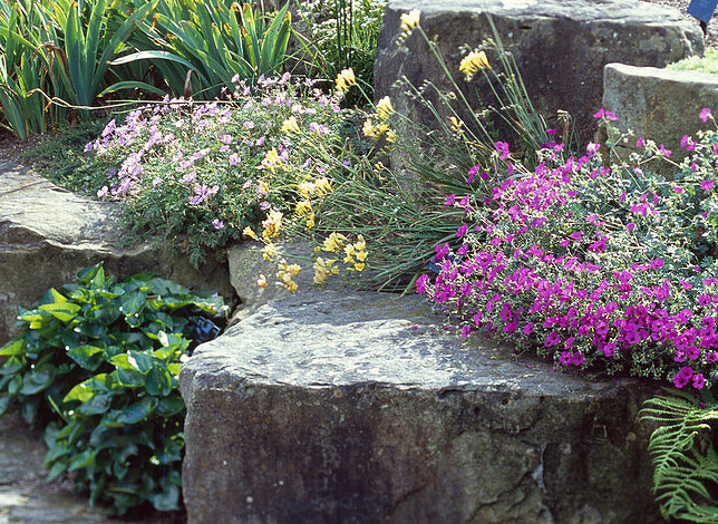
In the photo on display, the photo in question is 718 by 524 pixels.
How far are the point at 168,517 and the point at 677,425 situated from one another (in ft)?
5.25

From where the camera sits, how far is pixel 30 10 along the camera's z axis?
508 cm

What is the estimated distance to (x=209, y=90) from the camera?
4941mm

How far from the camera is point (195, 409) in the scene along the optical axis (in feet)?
10.3

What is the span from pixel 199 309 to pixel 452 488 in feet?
4.62

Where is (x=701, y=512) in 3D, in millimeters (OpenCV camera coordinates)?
(845, 615, 2823)

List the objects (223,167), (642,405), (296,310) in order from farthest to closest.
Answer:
(223,167), (296,310), (642,405)

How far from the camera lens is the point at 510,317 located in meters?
3.19

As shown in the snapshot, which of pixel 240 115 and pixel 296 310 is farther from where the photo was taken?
pixel 240 115

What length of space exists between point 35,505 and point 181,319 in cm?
79

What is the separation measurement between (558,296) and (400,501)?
691 mm

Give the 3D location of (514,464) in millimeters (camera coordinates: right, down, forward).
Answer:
(407, 528, 2993)

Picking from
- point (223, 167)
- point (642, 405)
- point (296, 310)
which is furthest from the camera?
point (223, 167)

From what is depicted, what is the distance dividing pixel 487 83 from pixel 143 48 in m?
1.88

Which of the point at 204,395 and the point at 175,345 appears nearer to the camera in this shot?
the point at 204,395

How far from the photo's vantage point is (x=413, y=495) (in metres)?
3.05

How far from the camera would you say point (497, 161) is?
3.81 m

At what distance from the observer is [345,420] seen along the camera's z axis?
303 cm

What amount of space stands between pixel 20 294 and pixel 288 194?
1067 millimetres

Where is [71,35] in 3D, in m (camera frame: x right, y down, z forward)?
(-1.24, -0.98, 4.86)

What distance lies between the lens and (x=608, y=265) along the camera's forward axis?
308 cm

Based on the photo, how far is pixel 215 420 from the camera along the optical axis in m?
3.12

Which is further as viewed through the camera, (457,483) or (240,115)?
(240,115)
